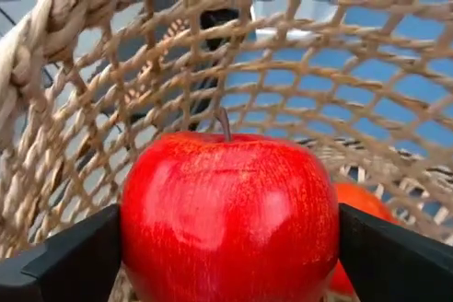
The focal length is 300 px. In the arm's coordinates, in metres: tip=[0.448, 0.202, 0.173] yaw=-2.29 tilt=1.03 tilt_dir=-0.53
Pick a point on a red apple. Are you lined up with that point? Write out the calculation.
Red apple: pixel (227, 231)
Where the gripper would land if lowered straight down: (227, 220)
Error right in the picture ≈ 0.005 m
Error up in the picture ≈ -0.017 m
Picture right, in the arm's axes = (cos(yaw), sin(yaw)) = (cos(-2.29), sin(-2.29)) = (-0.659, -0.752)
Picture up, in the arm's axes = (-sin(yaw), cos(yaw)) = (0.752, -0.659)
Move = error right × picture right + error up × picture up = 0.005 × (-0.659, -0.752) + (-0.017) × (0.752, -0.659) = (-0.016, 0.007) m
Target = tip + move = (0.448, 0.202) + (-0.016, 0.007) = (0.432, 0.209) m
Distance to move = √((-0.016)² + 0.007²) = 0.017 m
Lined up (within 0.02 m)? 0.017 < 0.02, so yes
